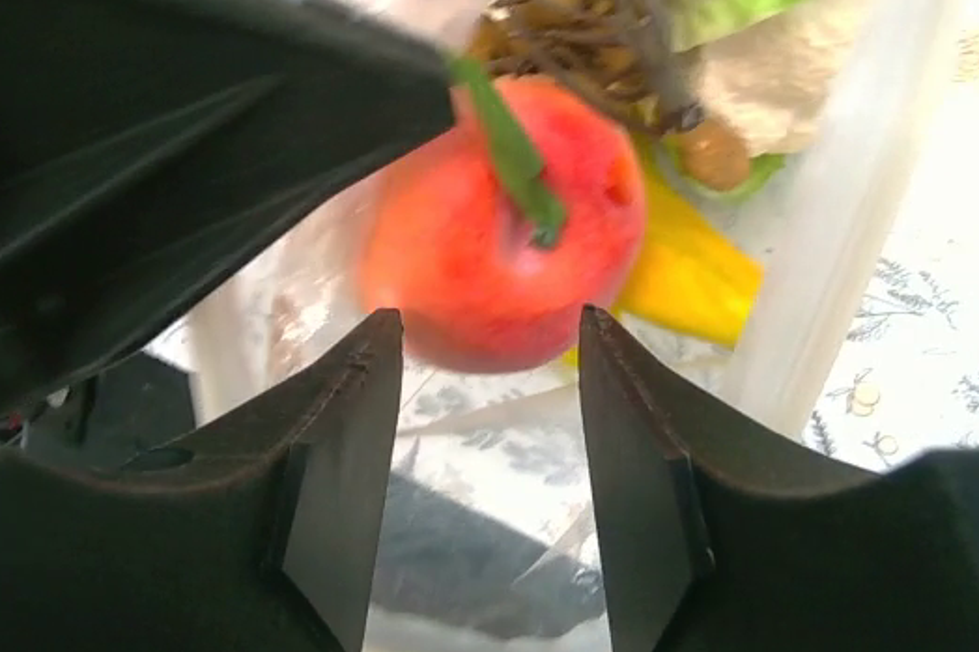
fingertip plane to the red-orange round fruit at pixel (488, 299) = 0.007 metres
